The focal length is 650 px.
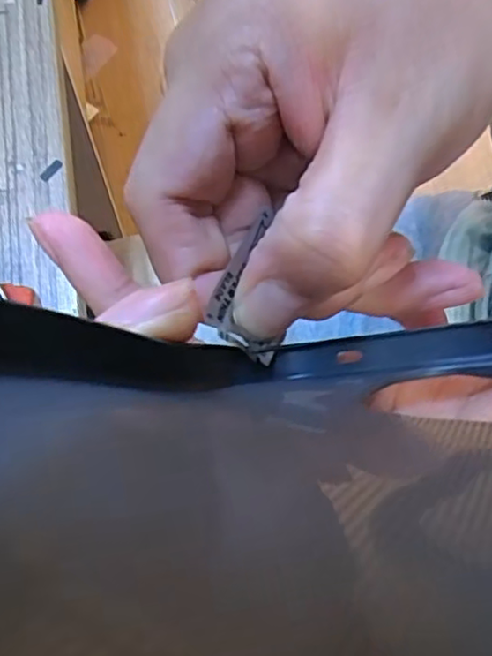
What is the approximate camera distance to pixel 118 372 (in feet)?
1.432

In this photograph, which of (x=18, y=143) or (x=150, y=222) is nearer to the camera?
(x=150, y=222)

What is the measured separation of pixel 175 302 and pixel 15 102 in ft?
0.917

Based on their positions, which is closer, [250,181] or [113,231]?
[250,181]

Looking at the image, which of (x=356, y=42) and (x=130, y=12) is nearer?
(x=356, y=42)

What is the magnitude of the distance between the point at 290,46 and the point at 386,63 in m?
0.022

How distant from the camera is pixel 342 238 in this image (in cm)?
14.3

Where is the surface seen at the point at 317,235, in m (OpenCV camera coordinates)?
(0.015, -0.020, 0.143)

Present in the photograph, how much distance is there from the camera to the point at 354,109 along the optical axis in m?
0.152

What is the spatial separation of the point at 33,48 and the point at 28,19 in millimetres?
23

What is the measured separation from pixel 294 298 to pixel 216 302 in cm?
2.0

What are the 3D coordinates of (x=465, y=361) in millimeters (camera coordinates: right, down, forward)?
(50, 8, 154)

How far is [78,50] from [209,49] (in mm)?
1267

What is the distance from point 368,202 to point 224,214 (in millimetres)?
42

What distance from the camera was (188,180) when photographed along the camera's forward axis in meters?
0.157

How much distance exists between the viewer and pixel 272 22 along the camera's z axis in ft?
0.491

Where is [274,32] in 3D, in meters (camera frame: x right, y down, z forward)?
(0.006, -0.067, 0.150)

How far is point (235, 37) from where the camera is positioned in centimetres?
15.1

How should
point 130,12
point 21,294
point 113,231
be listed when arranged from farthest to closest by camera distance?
point 130,12 > point 113,231 > point 21,294

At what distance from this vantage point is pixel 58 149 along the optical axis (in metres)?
0.332

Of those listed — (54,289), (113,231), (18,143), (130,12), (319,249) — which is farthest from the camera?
(130,12)

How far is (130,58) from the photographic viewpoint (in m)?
1.331

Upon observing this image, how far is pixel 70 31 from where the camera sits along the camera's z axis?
1.275 metres
